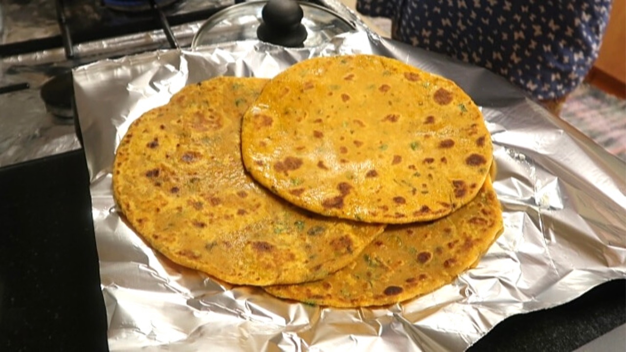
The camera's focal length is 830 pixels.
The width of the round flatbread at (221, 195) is 164 millimeters.
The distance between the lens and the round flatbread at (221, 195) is 563 millimeters.
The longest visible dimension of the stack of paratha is 261 millimeters.
